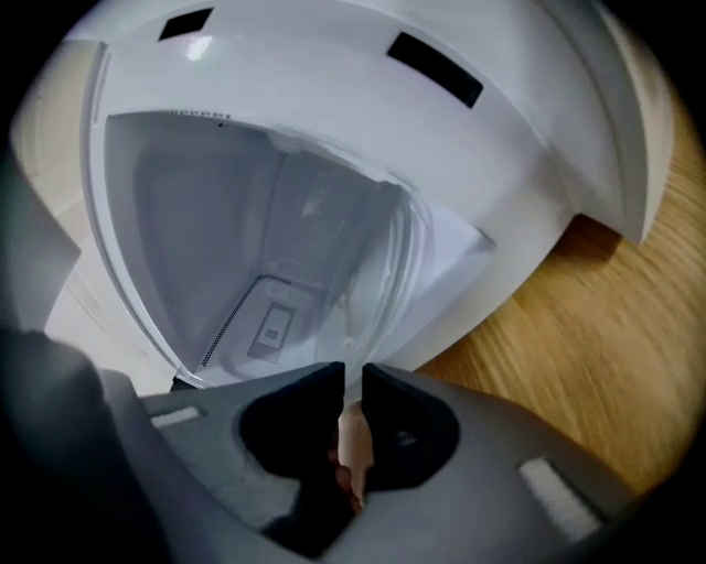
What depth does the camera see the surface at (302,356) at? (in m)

0.274

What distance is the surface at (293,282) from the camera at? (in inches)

14.7

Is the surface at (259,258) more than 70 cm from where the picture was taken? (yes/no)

no

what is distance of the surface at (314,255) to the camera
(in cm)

33.2

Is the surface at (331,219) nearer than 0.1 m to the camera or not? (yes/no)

no

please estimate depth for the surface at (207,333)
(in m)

0.194

